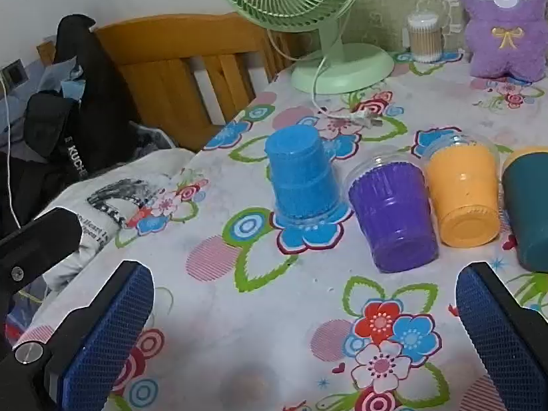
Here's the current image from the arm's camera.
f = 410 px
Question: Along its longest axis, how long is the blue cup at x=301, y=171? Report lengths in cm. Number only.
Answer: 9.3

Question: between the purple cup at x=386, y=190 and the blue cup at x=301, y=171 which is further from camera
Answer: blue cup

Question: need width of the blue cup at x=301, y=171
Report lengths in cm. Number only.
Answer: 5.9

